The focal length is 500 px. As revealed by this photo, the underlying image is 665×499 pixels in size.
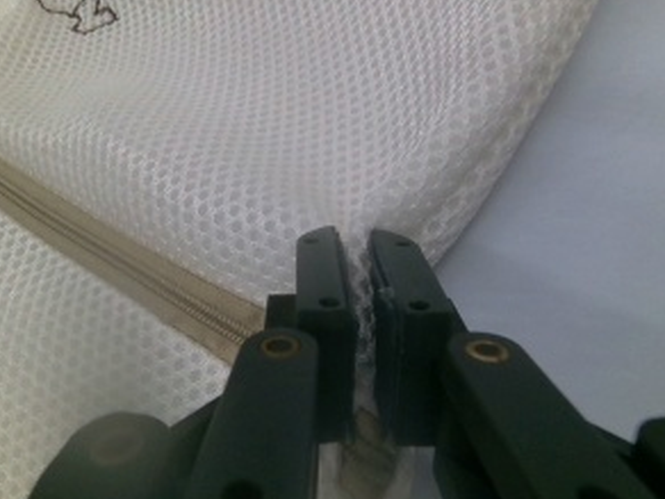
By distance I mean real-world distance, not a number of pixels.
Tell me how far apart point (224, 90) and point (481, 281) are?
10.9 centimetres

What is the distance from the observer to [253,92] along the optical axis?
6.58 inches

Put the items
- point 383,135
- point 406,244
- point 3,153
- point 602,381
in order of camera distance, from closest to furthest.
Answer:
point 406,244 < point 602,381 < point 383,135 < point 3,153

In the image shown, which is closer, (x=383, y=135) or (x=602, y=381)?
(x=602, y=381)

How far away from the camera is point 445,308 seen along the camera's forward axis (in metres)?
0.077

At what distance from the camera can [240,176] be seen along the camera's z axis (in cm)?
12.6

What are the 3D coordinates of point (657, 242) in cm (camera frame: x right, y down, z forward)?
(8.1, -0.2, 12.6)

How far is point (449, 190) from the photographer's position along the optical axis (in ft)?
0.388

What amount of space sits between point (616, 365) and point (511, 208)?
44mm

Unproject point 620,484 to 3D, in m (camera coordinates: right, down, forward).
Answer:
(0.028, 0.023, 0.049)

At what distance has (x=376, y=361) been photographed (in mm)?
87

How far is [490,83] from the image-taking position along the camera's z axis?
119 mm

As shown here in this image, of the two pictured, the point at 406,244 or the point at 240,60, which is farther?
the point at 240,60

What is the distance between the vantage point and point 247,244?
0.111 m

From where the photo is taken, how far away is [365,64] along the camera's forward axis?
160 mm

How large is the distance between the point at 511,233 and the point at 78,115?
14.5 centimetres

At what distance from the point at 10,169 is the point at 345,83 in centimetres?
11.9

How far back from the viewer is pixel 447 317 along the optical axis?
7.6 cm

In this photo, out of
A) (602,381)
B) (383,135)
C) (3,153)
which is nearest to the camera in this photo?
(602,381)

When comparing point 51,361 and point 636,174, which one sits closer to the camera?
point 51,361

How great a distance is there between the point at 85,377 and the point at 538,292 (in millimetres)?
112

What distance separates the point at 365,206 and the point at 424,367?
0.168 ft

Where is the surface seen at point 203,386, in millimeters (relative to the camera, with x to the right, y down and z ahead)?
(-26, 27, 99)
